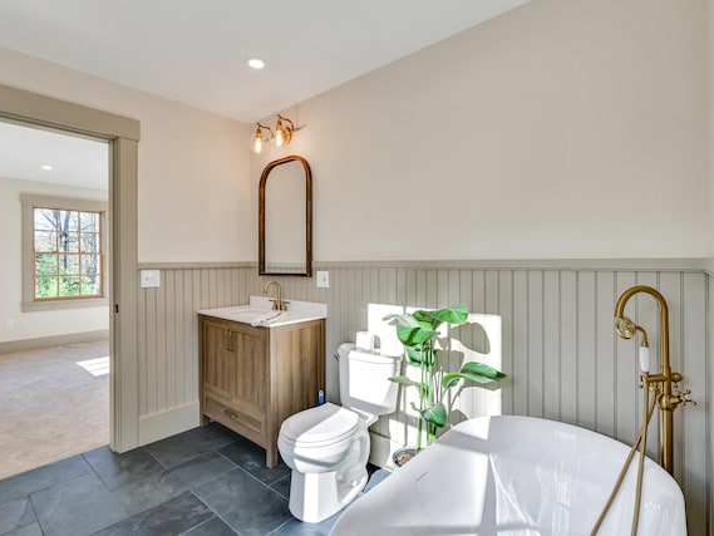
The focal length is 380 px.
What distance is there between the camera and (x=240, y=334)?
2.49m

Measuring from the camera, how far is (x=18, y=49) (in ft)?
6.80

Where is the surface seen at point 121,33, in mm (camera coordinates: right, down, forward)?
(-1238, -1230, 1960)

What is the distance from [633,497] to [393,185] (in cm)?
174

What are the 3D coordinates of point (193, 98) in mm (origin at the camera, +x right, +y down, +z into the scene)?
(-1188, -1231, 2728)

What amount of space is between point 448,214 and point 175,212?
1.99 metres

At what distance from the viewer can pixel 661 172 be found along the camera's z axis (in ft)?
4.79

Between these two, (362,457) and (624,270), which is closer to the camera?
(624,270)

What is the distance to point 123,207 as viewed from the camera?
249 centimetres

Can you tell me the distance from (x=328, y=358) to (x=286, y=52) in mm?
1917

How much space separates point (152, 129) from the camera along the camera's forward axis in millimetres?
2643

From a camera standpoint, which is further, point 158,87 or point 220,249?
point 220,249

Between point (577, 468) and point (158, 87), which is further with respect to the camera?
point (158, 87)

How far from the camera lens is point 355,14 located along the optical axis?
185 centimetres

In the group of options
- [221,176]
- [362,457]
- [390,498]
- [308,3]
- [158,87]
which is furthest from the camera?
[221,176]

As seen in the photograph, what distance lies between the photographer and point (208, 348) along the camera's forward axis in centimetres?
280

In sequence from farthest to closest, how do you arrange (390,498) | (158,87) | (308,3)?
(158,87) → (308,3) → (390,498)

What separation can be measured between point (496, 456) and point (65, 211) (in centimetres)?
661

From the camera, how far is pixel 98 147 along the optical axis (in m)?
3.90

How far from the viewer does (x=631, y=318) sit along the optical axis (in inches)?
59.6

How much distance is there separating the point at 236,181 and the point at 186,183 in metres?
0.44

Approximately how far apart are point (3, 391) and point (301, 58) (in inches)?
163

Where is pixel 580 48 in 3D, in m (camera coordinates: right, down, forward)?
(0.95, -0.94, 1.63)
